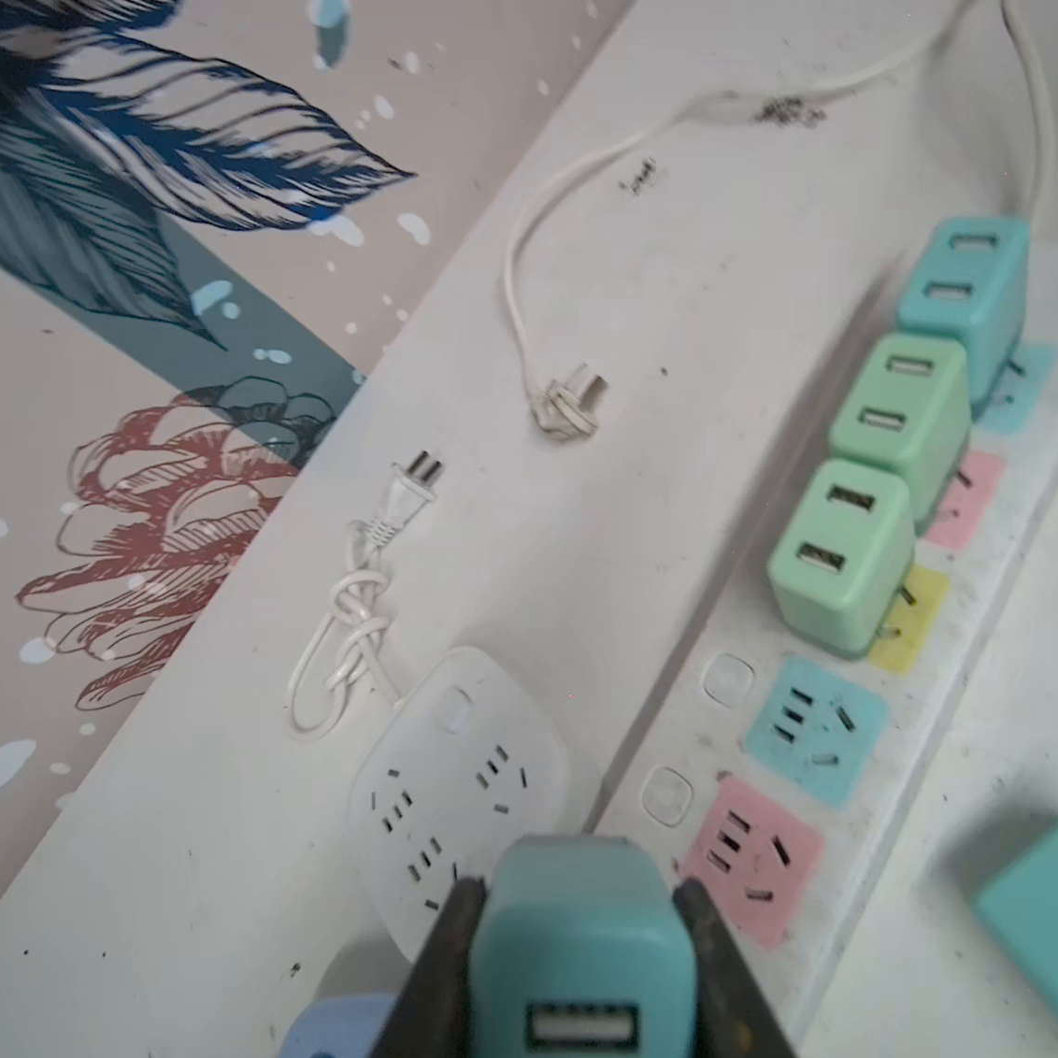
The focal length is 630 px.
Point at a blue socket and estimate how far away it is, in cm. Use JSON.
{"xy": [816, 727], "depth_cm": 19.6}
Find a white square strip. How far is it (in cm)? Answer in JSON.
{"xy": [461, 767], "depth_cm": 25.7}
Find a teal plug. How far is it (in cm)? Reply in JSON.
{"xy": [578, 970], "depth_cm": 7.0}
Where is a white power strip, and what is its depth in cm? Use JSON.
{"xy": [941, 618], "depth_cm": 19.2}
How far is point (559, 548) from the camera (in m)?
0.319
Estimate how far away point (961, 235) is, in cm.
19.0
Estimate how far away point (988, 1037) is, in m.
0.171
